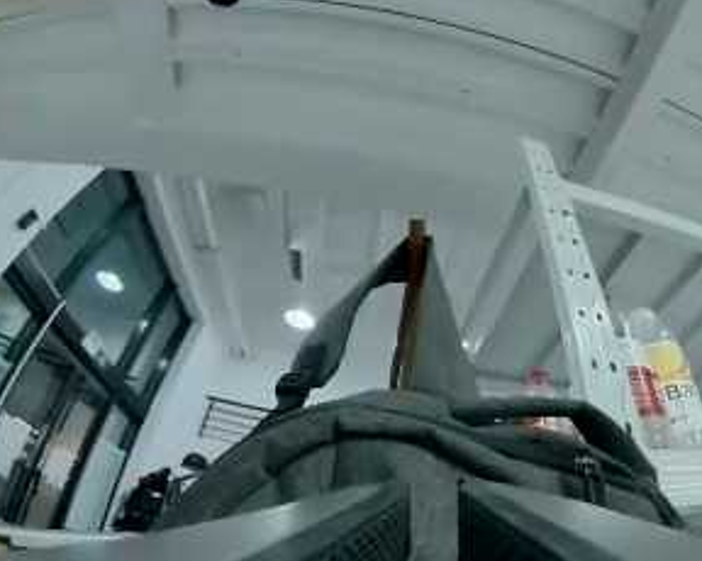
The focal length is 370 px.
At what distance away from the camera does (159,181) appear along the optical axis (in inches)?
148.20

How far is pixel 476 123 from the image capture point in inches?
54.06

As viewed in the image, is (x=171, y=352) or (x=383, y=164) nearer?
(x=383, y=164)

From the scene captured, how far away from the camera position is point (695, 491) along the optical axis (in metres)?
0.188

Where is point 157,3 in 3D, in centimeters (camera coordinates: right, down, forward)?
(-81.0, -106.4, 124.3)

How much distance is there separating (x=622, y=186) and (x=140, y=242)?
16.390 ft

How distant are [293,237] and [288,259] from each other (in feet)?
1.184

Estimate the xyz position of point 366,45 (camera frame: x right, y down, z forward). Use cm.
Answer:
(2.6, -88.1, 126.7)

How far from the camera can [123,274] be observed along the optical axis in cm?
433.1

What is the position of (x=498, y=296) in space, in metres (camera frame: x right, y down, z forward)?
(0.292, 0.032, 0.693)

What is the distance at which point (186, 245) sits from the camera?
453.8 cm

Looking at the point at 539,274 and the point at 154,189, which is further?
the point at 154,189

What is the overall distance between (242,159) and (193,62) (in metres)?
0.500

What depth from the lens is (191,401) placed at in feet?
16.550

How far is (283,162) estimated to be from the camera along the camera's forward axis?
55.39 inches

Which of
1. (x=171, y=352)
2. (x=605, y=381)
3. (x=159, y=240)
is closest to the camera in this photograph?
(x=605, y=381)

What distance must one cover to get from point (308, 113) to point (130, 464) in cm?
457.8

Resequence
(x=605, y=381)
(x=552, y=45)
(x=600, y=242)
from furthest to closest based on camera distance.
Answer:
(x=552, y=45), (x=600, y=242), (x=605, y=381)

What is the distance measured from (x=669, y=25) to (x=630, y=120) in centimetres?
37.2

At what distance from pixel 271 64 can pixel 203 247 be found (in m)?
3.508

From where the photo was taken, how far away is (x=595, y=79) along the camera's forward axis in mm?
1112

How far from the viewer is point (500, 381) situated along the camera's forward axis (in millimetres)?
880

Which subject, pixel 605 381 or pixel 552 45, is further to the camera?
pixel 552 45
